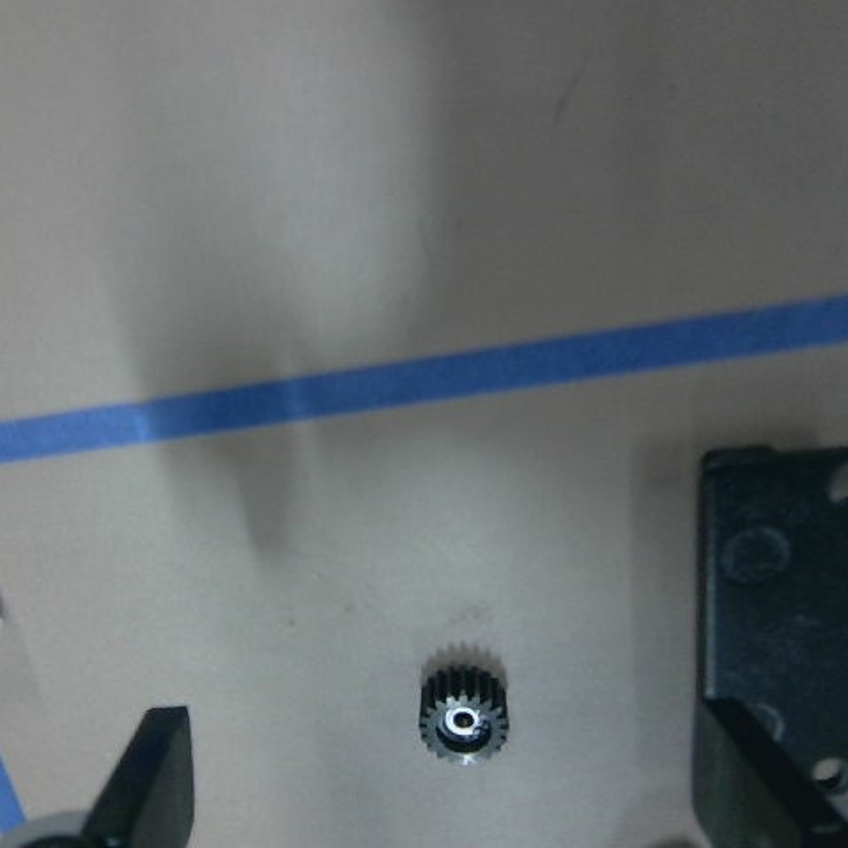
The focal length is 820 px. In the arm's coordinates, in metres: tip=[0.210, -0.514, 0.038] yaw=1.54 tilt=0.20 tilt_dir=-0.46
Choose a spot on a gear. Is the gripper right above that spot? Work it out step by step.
Gear: pixel (464, 719)
Going straight down, the gripper lands at: (439, 616)
Error right in the image ≈ 0.007 m
Error up in the image ≈ -0.025 m
Image right, in the arm's axes = (cos(yaw), sin(yaw)) = (cos(1.54), sin(1.54)) = (0.031, 1.000)
Image up, in the arm's axes = (-sin(yaw), cos(yaw)) = (-1.000, 0.031)
Move = error right × image right + error up × image up = 0.007 × (0.031, 1.000) + (-0.025) × (-1.000, 0.031) = (0.025, 0.006) m
New position = tip + move = (0.210, -0.514) + (0.025, 0.006) = (0.235, -0.508) m
Distance to move = √(0.025² + 0.006²) = 0.026 m
Lined up (within 0.02 m)? 0.026 ≥ 0.02, so no
